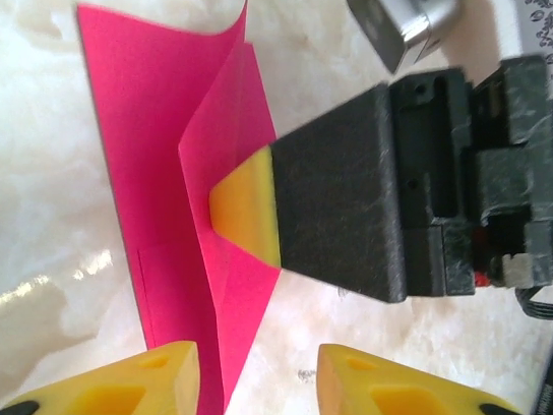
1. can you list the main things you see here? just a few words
folded pink sheet, black tool with yellow tip, yellow gripper fingers, silver metallic object, marbled surface
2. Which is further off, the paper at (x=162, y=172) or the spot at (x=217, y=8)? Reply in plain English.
Looks like the spot at (x=217, y=8).
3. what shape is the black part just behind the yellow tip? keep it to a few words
a tapered trapezoid
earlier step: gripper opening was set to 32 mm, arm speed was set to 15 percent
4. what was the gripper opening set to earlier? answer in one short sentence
the gripper opening was set to 32 mm.
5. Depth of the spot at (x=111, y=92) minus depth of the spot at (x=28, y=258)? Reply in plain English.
I'd say 0.031m.
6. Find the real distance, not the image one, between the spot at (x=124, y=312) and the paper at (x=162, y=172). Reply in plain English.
approx 0.057m
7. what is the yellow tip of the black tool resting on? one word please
paper
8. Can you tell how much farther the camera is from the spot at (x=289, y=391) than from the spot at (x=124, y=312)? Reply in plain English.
About 0.045m.
